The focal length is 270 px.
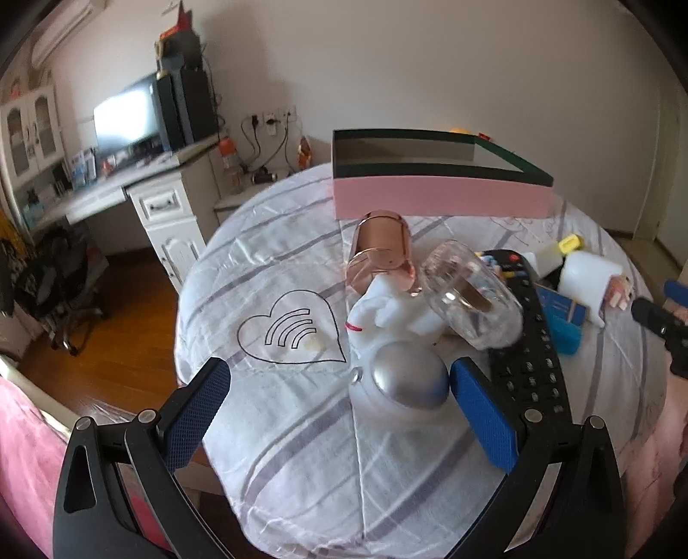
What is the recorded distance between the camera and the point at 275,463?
10.3 centimetres

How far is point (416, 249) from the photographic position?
220mm

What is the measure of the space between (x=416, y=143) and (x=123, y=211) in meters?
1.973

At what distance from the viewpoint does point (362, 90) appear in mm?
1048

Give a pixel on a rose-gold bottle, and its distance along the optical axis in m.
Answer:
(383,254), 0.164 m

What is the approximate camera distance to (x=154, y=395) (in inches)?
32.68

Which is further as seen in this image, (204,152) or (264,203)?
(204,152)

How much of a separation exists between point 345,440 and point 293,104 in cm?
138.7

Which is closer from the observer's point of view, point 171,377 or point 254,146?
point 171,377

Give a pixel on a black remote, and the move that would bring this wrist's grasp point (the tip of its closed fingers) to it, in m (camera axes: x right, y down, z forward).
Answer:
(533, 344), offset (0.108, -0.001, -0.017)

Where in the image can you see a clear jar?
[469, 297]

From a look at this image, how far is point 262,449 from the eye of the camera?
10.9cm

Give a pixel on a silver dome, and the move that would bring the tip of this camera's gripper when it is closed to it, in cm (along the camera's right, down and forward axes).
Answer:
(404,383), offset (2.7, 0.5, -3.2)

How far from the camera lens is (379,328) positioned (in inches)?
4.85

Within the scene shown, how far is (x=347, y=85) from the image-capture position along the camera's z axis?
1032 millimetres

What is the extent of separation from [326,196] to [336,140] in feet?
0.564

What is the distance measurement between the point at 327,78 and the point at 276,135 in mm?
399

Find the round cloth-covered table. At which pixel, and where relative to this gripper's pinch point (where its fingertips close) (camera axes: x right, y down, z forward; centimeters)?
(300, 452), offset (-1.7, 4.5, -2.5)

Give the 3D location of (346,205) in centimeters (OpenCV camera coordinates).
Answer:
(0.9, -7.8, 26.1)

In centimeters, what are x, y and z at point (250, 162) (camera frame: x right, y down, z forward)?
(-46.4, -64.5, 126.8)

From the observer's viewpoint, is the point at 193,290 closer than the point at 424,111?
Yes

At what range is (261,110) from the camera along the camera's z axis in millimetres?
1094
